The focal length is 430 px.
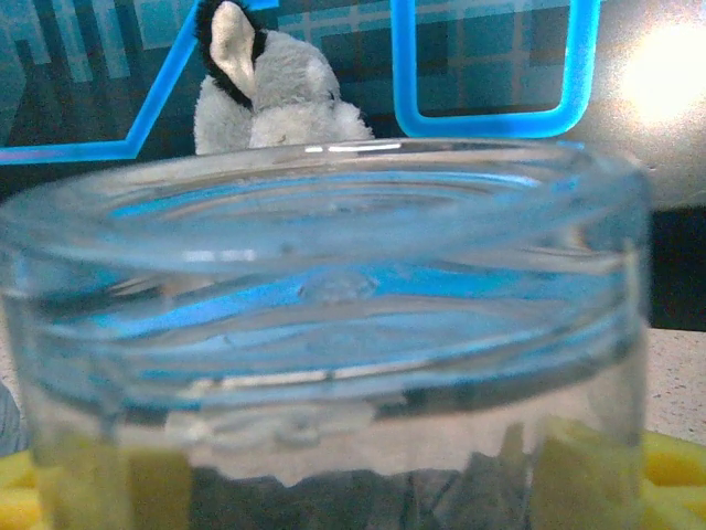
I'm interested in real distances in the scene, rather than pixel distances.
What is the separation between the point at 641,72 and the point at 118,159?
434 millimetres

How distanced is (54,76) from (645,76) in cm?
49.0

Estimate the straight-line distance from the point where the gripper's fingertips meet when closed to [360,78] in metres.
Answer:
0.291

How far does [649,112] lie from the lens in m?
0.278

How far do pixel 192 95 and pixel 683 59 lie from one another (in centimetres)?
35.8

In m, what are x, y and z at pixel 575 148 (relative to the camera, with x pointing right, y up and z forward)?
(0.153, 0.084, 0.297)

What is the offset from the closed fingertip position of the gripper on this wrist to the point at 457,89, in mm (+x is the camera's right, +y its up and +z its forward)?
(72, 163, 214)

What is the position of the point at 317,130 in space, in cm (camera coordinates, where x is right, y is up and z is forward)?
(-2.2, 8.3, 25.8)

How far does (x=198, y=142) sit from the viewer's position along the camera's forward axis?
272 mm

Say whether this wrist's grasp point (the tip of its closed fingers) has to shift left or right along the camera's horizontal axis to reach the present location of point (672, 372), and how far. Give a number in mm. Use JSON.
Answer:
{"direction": "right", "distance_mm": 200}

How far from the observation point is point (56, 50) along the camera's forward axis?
39.2cm

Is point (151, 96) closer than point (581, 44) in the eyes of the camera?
No

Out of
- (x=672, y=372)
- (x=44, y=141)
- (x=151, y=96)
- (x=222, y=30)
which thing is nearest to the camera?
(x=222, y=30)

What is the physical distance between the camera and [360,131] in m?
0.283

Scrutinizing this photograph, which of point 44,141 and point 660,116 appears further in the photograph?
point 44,141

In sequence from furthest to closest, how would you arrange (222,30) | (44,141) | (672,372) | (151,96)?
(44,141) → (151,96) → (672,372) → (222,30)

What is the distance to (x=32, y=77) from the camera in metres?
0.410

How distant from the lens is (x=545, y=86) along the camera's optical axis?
290mm

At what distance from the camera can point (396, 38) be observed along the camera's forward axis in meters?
0.307

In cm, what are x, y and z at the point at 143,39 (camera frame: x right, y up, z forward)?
(-17.9, 19.6, 36.4)

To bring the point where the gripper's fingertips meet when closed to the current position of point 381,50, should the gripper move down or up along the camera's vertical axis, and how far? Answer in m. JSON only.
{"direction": "up", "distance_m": 0.194}

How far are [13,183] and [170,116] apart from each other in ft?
0.754

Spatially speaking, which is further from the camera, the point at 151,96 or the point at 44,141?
the point at 44,141

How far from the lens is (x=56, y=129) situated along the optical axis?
423 mm

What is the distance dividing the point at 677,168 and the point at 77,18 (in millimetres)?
491

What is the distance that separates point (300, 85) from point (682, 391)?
0.944 feet

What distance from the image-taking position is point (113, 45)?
374 millimetres
